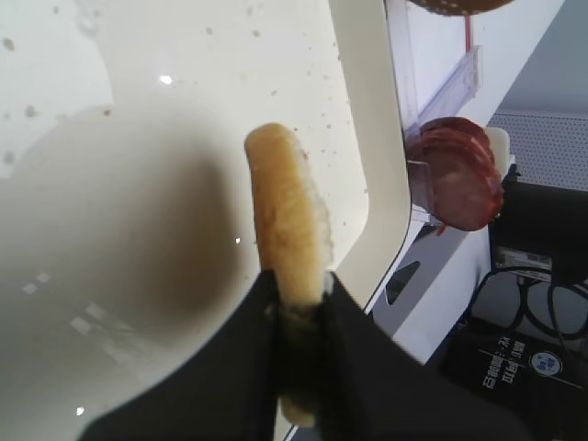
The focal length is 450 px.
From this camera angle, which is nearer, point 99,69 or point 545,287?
point 99,69

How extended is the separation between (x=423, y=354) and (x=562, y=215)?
0.727 feet

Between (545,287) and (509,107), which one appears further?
(509,107)

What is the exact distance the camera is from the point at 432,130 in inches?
11.09

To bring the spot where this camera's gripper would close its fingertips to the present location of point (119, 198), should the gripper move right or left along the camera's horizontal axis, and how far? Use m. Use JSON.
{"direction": "left", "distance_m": 0.056}

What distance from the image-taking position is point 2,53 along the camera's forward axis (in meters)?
0.110

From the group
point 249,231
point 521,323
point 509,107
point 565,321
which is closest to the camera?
point 249,231

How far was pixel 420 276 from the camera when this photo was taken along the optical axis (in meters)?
0.457

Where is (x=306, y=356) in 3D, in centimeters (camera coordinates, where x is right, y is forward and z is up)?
(0.3, 9.9, -3.5)

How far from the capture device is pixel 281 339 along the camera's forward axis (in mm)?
99

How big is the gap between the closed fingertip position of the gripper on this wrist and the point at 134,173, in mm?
67

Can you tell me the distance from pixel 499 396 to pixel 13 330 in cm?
301.9

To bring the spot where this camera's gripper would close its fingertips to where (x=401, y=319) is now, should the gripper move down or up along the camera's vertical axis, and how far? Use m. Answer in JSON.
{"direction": "down", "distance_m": 0.099}

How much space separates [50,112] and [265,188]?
64mm

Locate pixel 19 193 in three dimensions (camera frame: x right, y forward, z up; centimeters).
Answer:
(-7.2, 11.8, 0.1)

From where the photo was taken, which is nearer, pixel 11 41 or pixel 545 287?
pixel 11 41

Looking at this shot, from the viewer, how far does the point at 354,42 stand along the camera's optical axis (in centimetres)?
22.0

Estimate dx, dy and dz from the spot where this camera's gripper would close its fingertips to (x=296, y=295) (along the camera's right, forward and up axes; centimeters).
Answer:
(-0.1, -2.4, 0.7)

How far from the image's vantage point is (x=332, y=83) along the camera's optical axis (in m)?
0.226

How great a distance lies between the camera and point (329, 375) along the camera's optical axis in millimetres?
86

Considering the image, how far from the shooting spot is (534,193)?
0.443 metres

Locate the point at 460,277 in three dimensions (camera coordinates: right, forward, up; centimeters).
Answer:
(16.8, 46.0, -8.0)

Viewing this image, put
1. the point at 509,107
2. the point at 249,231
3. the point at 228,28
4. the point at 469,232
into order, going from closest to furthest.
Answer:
the point at 228,28, the point at 249,231, the point at 469,232, the point at 509,107

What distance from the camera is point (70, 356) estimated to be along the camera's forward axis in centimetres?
13.8

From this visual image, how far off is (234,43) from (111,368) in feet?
0.400

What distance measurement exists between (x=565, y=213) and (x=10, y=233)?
1.444 feet

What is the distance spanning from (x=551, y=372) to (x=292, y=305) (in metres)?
3.063
